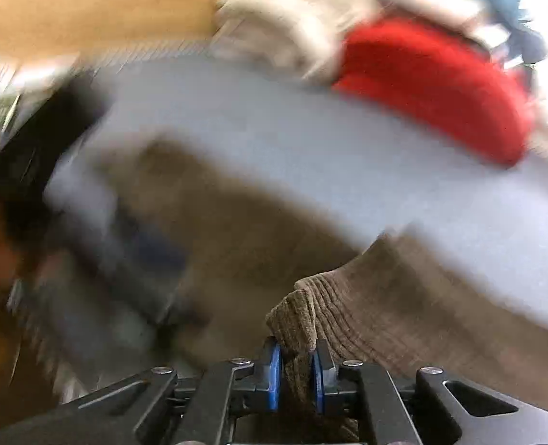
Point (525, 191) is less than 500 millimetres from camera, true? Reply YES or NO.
NO

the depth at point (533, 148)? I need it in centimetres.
113.1 centimetres

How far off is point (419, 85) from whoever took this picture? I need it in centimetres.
85.9 centimetres

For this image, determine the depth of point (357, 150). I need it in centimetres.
65.6 centimetres

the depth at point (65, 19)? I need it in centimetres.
82.6 centimetres

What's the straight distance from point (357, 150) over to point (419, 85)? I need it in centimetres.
38.5 centimetres

